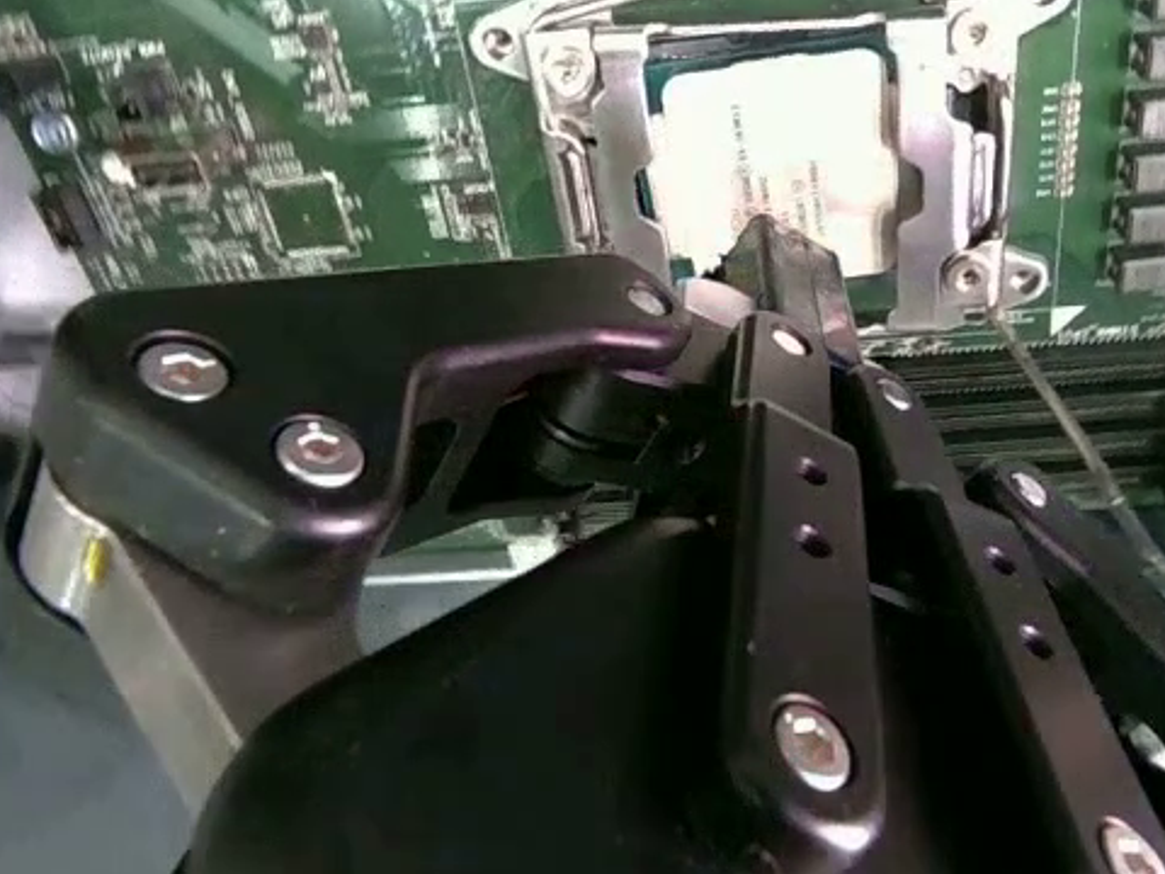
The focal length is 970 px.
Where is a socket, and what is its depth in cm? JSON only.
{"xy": [603, 127], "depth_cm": 17.1}
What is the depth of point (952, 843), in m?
0.071
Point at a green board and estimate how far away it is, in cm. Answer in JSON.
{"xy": [180, 127], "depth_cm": 17.8}
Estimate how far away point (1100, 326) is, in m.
0.198
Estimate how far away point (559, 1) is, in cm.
16.5
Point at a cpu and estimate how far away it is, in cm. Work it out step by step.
Position in the image: (773, 154)
Opposite edges: (651, 161), (896, 161)
Apparent size = 896 − 651 = 245 px
True size ≈ 4.4 cm
Depth = focal length × true size ÷ apparent size = 970 × 4.4 ÷ 245 = 17.4 cm
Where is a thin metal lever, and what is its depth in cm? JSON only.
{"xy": [1059, 411], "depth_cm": 20.6}
